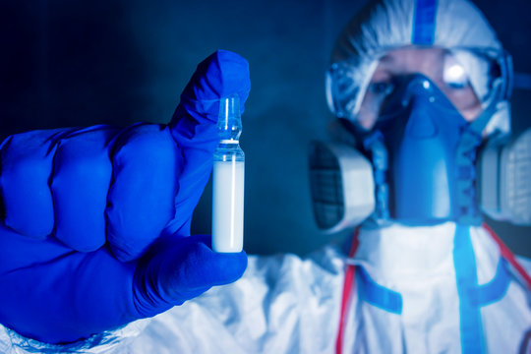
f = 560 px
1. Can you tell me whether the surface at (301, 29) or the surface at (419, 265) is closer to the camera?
surface at (419, 265)
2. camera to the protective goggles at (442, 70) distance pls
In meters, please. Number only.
0.445
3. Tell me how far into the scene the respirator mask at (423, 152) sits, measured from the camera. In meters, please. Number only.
0.415
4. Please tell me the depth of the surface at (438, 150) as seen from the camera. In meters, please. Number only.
0.415
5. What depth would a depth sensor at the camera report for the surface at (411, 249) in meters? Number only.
0.427
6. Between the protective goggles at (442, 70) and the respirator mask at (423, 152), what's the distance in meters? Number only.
0.078
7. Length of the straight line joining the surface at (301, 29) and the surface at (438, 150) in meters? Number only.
0.201
